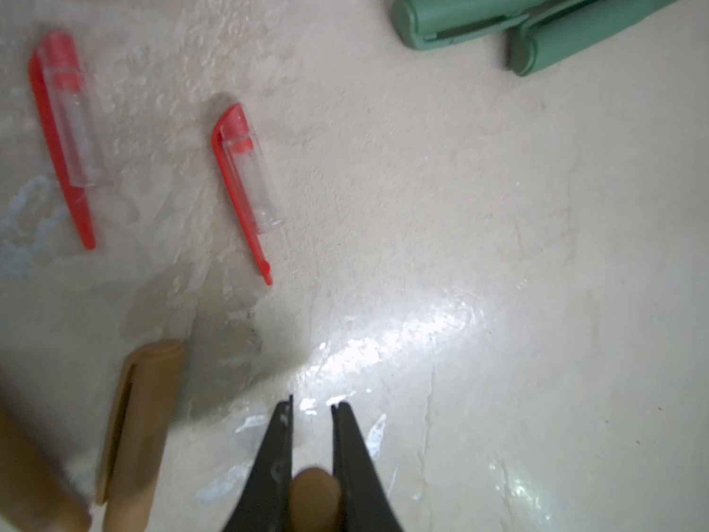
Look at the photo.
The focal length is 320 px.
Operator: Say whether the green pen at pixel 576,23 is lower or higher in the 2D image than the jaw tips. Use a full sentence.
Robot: The green pen at pixel 576,23 is higher in the 2D image.
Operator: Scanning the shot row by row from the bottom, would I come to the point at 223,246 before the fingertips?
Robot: No.
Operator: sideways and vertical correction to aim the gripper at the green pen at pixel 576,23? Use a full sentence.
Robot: Lining the jaws up with the green pen at pixel 576,23 requires a translation of 9.4 centimeters right and 10.1 centimeters up.
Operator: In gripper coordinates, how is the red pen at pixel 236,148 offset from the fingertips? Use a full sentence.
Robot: The displacement from the fingertips to the red pen at pixel 236,148 in the end-effector frame is 2.2 centimeters left, 6.8 centimeters up and 3.4 centimeters forward.
